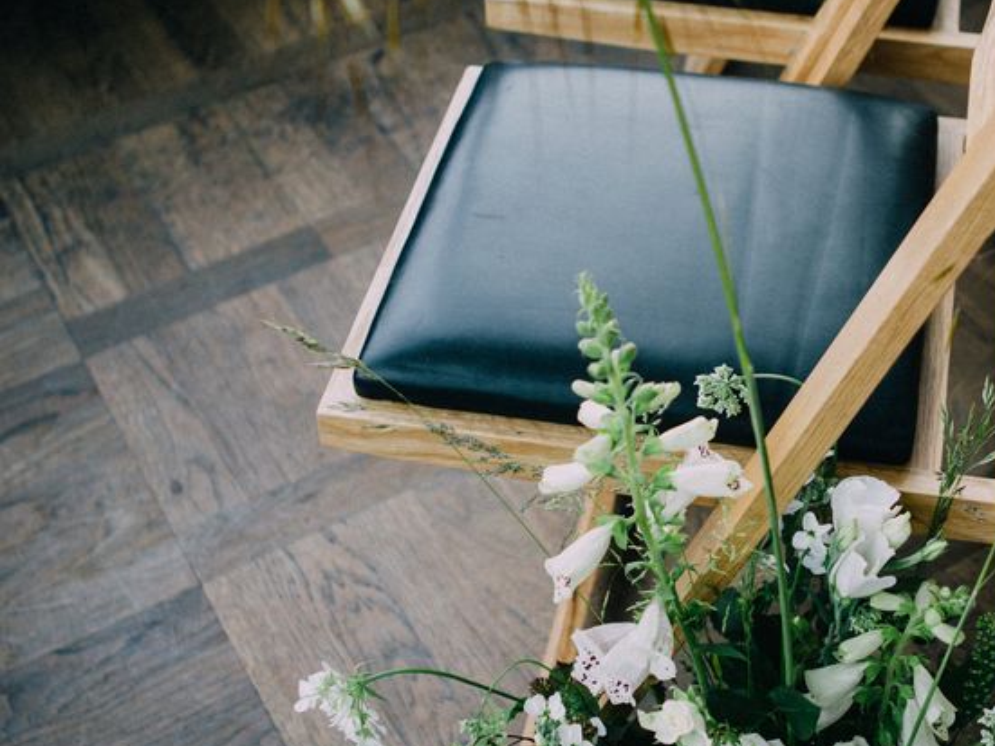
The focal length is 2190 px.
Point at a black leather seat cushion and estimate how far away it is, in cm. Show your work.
Position in the image: (649, 237)
Edges: (394, 275), (925, 199)
Apparent size = sqrt((925 - 394)**2 + (275 - 199)**2) = 536 px
True size ~ 37.8 cm
Depth = focal length * true size / apparent size = 2190 * 37.8 / 536 = 154.4 cm
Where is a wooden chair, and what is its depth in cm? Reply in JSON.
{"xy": [918, 266], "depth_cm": 130.4}
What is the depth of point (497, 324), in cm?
147.6
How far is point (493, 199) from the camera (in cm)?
156.3
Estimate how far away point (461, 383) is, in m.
1.466
